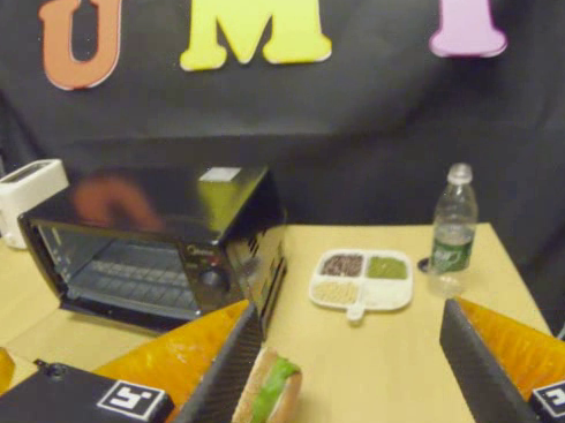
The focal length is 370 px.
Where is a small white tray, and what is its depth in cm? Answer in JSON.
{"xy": [355, 293], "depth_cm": 51.9}
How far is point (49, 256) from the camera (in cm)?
40.2
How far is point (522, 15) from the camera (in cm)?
66.8
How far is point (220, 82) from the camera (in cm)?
79.0
